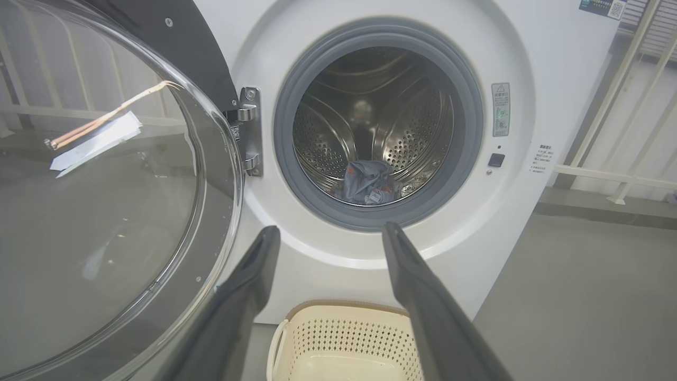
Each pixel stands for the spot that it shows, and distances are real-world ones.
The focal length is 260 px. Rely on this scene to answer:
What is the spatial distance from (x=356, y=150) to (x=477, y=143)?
1.266 ft

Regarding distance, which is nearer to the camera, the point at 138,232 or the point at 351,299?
the point at 138,232

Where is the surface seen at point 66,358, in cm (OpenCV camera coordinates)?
(-23.8, 15.3, 20.7)

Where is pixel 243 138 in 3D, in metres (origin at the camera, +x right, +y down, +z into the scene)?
(-0.134, -0.063, 0.366)

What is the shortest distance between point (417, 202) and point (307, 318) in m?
0.312

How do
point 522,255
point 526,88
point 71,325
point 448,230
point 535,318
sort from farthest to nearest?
point 522,255 → point 535,318 → point 448,230 → point 526,88 → point 71,325

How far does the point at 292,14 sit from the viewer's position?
32.9 cm

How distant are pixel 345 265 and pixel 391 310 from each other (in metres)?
0.131

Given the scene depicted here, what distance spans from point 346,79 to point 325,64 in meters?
0.317

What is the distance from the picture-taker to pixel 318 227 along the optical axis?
48.2 cm

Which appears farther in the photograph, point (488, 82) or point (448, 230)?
point (448, 230)

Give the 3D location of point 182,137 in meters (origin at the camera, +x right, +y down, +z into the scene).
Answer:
(-0.152, -0.044, 0.248)

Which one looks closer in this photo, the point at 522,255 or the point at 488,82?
the point at 488,82

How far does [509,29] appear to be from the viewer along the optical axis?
0.328 meters

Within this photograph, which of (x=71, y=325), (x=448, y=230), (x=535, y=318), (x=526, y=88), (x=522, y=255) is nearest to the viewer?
(x=71, y=325)

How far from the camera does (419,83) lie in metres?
0.656

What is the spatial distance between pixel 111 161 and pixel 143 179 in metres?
0.036

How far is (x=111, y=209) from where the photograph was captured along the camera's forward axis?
20.7cm

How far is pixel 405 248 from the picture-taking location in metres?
0.083

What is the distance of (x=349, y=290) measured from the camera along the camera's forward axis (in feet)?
1.717

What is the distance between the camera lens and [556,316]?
0.691 m

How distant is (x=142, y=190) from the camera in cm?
23.0

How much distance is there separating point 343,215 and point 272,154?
0.548 ft
